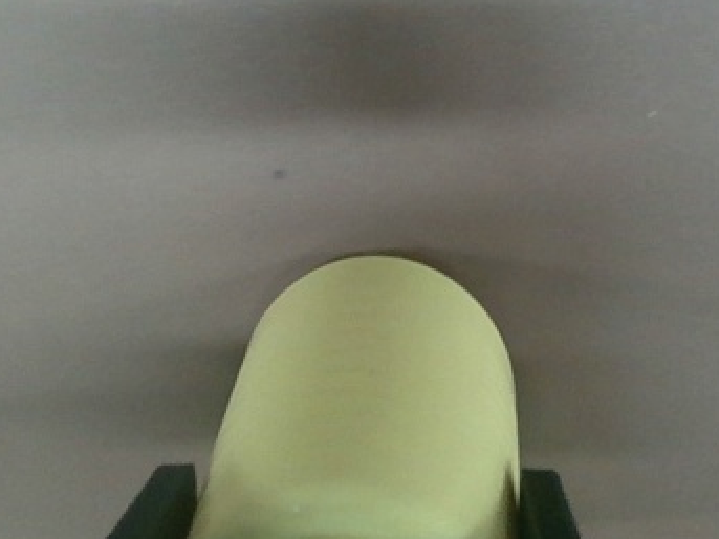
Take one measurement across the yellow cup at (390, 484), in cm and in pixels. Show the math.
True span ≈ 5.3 cm
Edges: (208, 484), (516, 484)
Span in the image = 516 − 208 = 308 px
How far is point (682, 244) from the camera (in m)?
0.20
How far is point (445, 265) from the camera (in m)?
0.20
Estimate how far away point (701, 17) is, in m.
0.19
